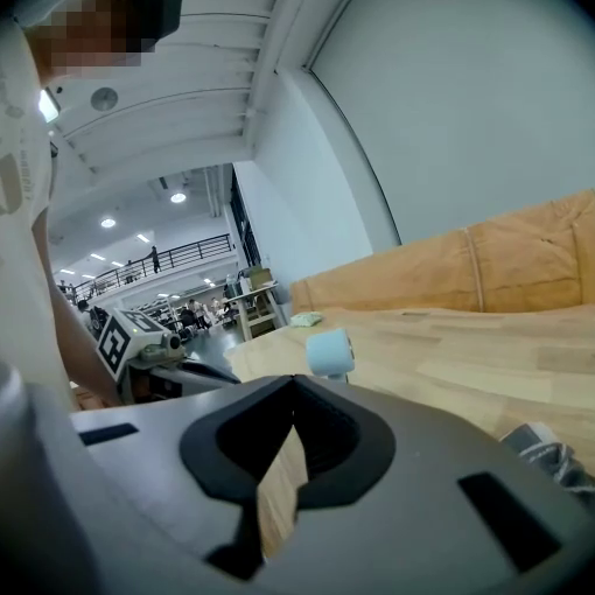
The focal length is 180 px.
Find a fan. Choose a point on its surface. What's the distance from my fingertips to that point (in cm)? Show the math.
Where the fingertips would meet: at (285, 376), depth: about 10.7 cm
Fan: at (331, 351), depth: about 21.0 cm
Forward = object depth - fingertip depth = 21.0 - 10.7 = 10.3 cm
Right of the fingertips: about 5.1 cm
Down from the fingertips: about 1.9 cm
Straight-line distance = sqrt(forward^2 + right^2 + down^2) = sqrt(10.3^2 + 5.1^2 + 1.9^2) = 11.6 cm
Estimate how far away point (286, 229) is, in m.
1.72
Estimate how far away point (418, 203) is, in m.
0.72
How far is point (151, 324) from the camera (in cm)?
20.2
